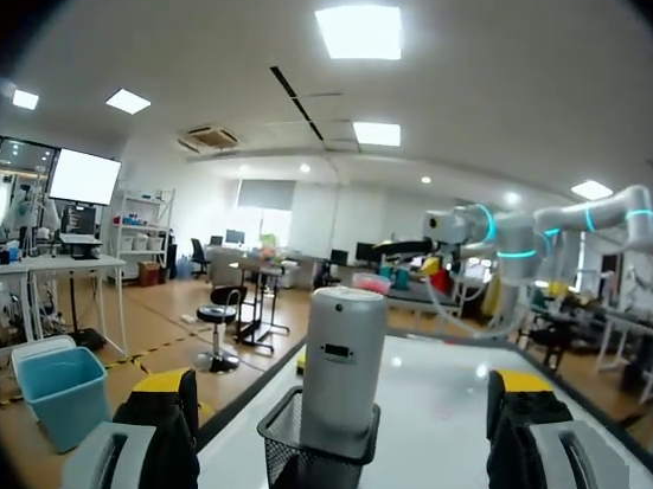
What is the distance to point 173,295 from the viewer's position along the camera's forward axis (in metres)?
3.266

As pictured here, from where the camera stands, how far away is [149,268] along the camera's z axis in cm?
349.9

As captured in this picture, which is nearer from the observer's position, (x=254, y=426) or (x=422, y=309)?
(x=254, y=426)

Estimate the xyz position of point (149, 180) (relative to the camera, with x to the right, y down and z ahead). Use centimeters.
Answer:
(-336.3, -128.1, 380.2)

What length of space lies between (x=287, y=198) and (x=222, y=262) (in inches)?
75.67

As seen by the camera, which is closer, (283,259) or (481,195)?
(283,259)

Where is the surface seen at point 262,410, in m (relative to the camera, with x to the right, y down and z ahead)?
(-0.091, 0.218, 0.274)

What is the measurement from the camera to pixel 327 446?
124 mm

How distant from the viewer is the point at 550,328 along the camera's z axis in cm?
161.6

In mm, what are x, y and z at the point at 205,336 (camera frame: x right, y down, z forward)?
(-1201, 873, 2136)

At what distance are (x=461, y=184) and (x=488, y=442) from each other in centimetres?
452.4

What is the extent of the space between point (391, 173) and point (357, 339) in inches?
179.24

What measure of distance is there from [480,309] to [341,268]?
2.817 meters

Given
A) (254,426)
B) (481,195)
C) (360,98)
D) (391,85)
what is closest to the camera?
(254,426)

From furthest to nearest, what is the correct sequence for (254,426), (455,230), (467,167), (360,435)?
(467,167) > (455,230) > (254,426) > (360,435)

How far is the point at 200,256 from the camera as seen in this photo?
15.971 ft

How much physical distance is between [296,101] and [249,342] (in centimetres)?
266.9

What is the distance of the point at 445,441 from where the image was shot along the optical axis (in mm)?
220

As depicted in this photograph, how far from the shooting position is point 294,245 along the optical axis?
16.873 feet

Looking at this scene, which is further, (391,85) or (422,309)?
(391,85)

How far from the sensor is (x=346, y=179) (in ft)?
16.392

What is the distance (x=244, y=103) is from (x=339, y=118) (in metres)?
1.226

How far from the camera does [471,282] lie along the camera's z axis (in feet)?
13.002
